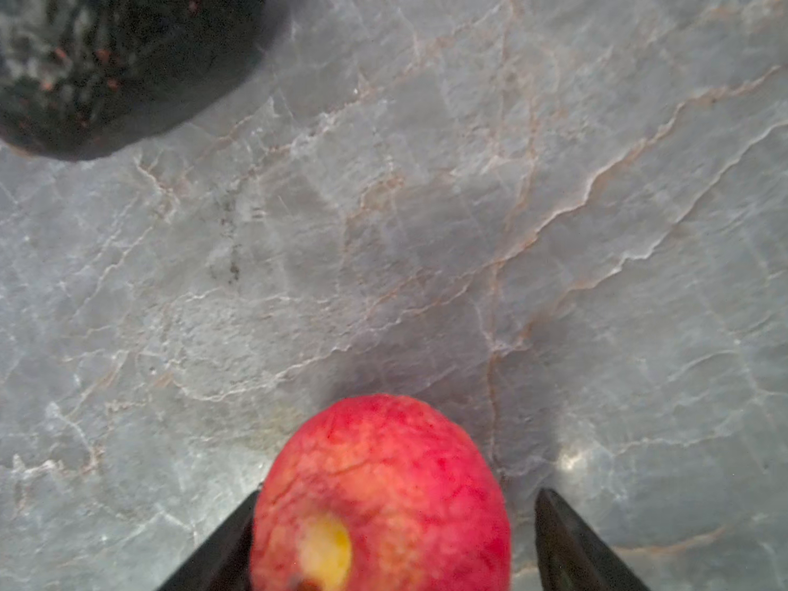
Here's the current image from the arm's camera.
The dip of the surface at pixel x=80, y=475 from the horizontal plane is 0 deg.
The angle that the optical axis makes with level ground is 81 deg.
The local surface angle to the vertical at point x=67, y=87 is 29 deg.
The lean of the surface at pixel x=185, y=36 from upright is 4 deg.
